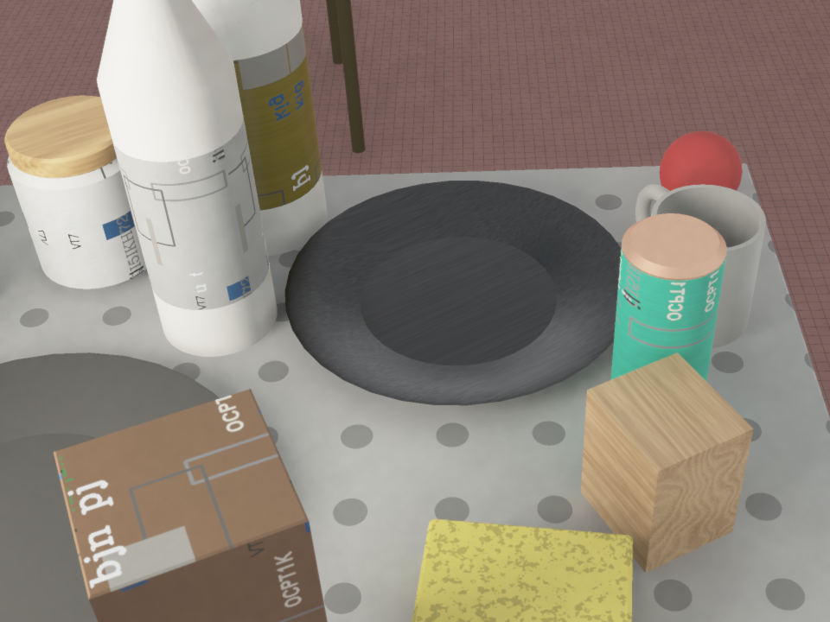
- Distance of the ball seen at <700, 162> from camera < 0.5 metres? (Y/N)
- N
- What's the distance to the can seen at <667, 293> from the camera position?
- 0.587 metres
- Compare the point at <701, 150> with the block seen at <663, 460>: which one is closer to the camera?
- The block seen at <663, 460>
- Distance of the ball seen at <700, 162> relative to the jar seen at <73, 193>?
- 0.416 metres
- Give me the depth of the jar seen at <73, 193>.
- 0.745 metres
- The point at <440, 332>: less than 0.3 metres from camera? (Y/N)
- N
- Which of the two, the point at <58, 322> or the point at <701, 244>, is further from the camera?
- The point at <58, 322>
